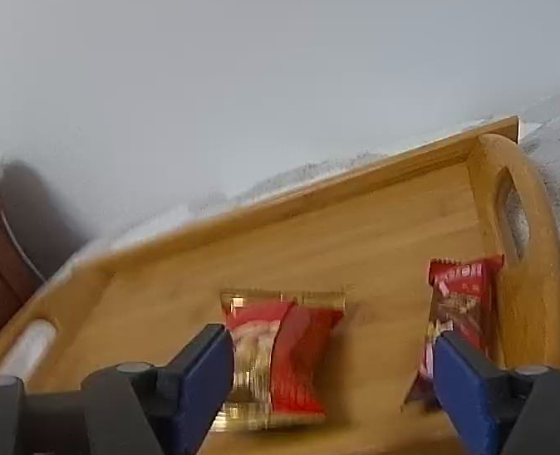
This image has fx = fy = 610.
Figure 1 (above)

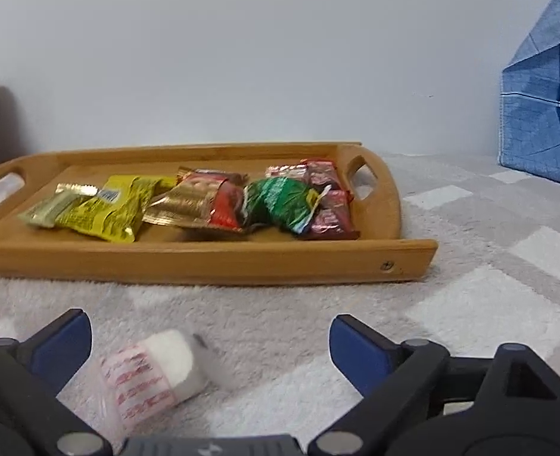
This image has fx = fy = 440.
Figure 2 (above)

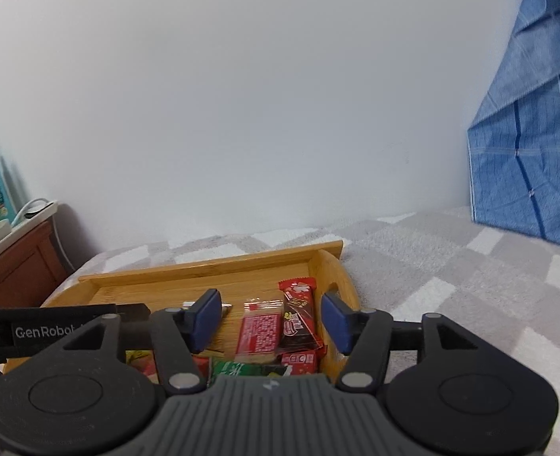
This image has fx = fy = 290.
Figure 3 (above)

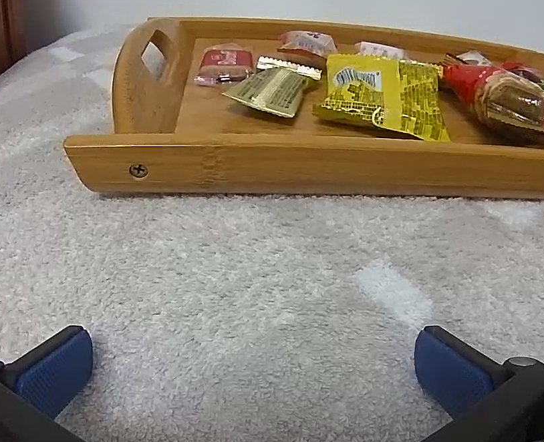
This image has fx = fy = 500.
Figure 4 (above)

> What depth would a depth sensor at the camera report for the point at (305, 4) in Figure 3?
I'd say 34.4 centimetres.
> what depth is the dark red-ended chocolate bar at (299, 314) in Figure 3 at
Approximately 24.1 centimetres.
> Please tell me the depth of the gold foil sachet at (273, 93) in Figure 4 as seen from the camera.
Roughly 27.2 centimetres from the viewpoint.
